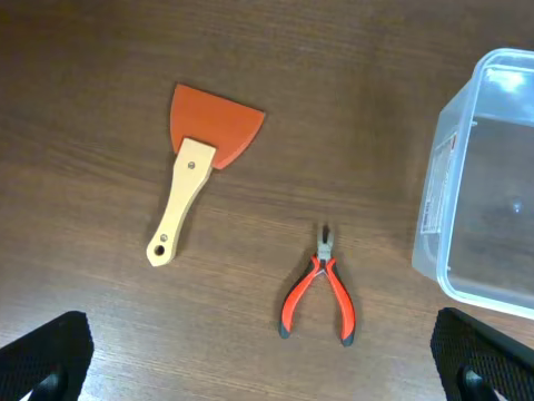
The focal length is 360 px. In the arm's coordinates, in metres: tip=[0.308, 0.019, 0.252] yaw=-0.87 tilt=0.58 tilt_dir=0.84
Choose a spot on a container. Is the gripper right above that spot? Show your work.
Container: pixel (516, 240)
Where the gripper would land: (286, 266)
Gap right in the picture ≈ 0.219 m
Gap up in the picture ≈ 0.027 m
Picture right, in the arm's axes = (cos(yaw), sin(yaw)) = (cos(-0.87), sin(-0.87)) = (0.645, -0.764)
Picture up, in the arm's axes = (-sin(yaw), cos(yaw)) = (0.764, 0.645)
Move = gap right * picture right + gap up * picture up = 0.219 * (0.645, -0.764) + 0.027 * (0.764, 0.645) = (0.162, -0.150) m
Goal = tip + move = (0.308, 0.019) + (0.162, -0.150) = (0.470, -0.131) m
Distance to move = sqrt(0.162^2 + (-0.150)^2) = 0.221 m
Lined up (within 0.02 m)? 0.221 >= 0.02, so no
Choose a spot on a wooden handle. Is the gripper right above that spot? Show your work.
Wooden handle: pixel (193, 162)
Where the gripper would land: (286, 266)
Gap right in the picture ≈ -0.092 m
Gap up in the picture ≈ 0.101 m
Picture right, in the arm's axes = (cos(yaw), sin(yaw)) = (cos(-0.87), sin(-0.87)) = (0.645, -0.764)
Picture up, in the arm's axes = (-sin(yaw), cos(yaw)) = (0.764, 0.645)
Move = gap right * picture right + gap up * picture up = -0.092 * (0.645, -0.764) + 0.101 * (0.764, 0.645) = (0.018, 0.135) m
Goal = tip + move = (0.308, 0.019) + (0.018, 0.135) = (0.326, 0.154) m
Distance to move = sqrt(0.018^2 + 0.135^2) = 0.136 m
Lined up (within 0.02 m)? 0.136 >= 0.02, so no
